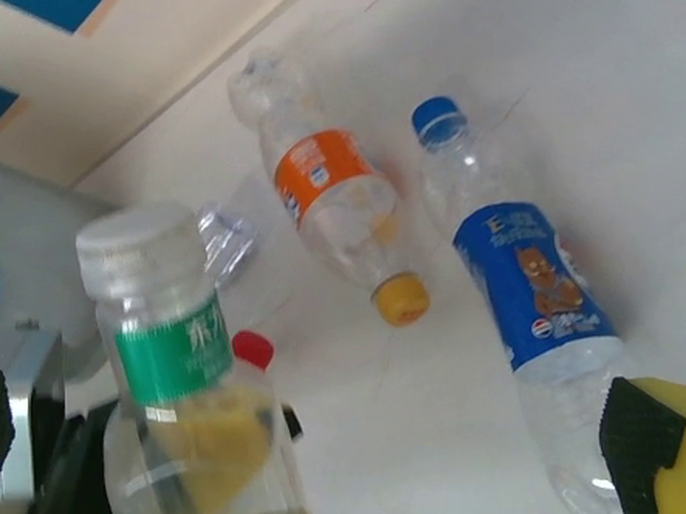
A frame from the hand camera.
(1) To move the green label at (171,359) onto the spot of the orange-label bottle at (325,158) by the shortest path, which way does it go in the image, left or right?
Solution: Right.
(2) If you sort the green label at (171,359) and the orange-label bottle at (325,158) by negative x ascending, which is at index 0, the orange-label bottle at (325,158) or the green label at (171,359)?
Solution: The orange-label bottle.
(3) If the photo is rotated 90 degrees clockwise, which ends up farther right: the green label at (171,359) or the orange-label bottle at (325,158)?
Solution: The orange-label bottle.
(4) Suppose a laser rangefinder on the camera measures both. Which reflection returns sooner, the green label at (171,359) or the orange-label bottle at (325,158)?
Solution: The green label.
